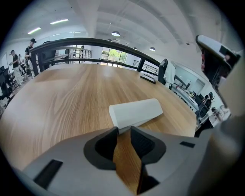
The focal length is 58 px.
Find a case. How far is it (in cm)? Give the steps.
Position in the image: (136, 111)
Edges: (131, 102), (141, 124)
Size in pixels = sqrt((141 - 131)**2 + (124 - 102)**2) = 24 px
True size ~ 6.0 cm
Distance = focal length * true size / size in pixels = 58 * 6.0 / 24 = 14.5 cm
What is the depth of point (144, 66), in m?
5.459
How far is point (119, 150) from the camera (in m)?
0.083
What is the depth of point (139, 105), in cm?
15.2
